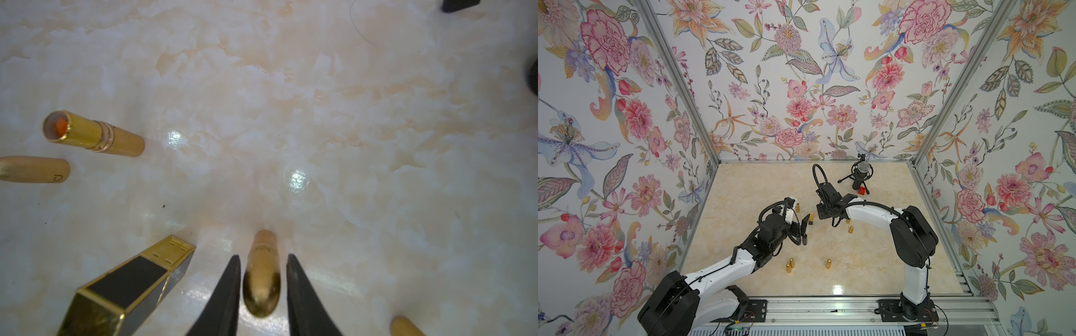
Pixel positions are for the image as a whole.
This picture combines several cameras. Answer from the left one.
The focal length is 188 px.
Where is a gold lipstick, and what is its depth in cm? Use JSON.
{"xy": [260, 279], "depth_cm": 7.8}
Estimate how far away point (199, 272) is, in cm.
14.5
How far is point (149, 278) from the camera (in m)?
0.098
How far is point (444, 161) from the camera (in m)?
0.147
